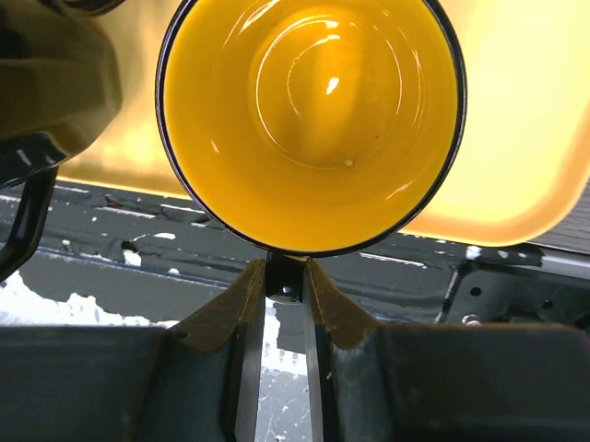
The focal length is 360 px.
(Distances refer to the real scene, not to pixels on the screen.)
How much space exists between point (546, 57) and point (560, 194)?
6.5 centimetres

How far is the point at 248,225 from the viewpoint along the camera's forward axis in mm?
123

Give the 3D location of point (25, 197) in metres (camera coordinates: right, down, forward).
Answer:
(-0.128, -0.013, 0.173)

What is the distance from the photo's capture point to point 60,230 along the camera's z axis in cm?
24.4

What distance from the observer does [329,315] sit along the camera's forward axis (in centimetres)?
8.7

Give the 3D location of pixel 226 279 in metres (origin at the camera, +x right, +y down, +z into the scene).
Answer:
(-0.042, 0.036, 0.240)

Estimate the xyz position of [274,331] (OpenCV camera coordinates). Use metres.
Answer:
(-0.011, 0.074, 0.251)

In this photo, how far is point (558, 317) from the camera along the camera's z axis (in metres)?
0.21

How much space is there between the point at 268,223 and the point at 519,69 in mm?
135

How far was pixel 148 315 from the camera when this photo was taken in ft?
0.86

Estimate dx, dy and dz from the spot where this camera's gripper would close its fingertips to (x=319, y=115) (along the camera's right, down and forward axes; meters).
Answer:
(0.015, -0.065, 0.007)

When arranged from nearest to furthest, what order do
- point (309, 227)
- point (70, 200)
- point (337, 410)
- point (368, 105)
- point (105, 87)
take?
point (337, 410)
point (309, 227)
point (368, 105)
point (105, 87)
point (70, 200)

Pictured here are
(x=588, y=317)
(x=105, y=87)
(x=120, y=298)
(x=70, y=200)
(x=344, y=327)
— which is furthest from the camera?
(x=120, y=298)

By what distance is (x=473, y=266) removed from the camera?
207 mm

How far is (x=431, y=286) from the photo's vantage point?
0.716 feet

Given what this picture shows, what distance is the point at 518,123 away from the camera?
0.559ft

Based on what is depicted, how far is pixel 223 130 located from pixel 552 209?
16.4 cm

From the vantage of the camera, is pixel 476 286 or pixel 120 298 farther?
pixel 120 298

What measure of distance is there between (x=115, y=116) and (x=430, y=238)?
190 millimetres

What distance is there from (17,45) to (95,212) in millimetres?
132

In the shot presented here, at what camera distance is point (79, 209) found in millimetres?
235

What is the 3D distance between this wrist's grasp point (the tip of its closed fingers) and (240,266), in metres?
0.09

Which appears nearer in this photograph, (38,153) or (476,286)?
(38,153)

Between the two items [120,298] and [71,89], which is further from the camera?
[120,298]

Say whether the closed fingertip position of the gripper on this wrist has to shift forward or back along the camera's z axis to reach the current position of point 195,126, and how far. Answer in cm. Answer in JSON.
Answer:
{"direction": "back", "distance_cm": 2.8}

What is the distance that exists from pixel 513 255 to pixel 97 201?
9.94 inches

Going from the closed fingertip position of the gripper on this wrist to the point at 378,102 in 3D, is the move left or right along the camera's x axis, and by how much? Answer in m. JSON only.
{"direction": "right", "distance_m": 0.038}
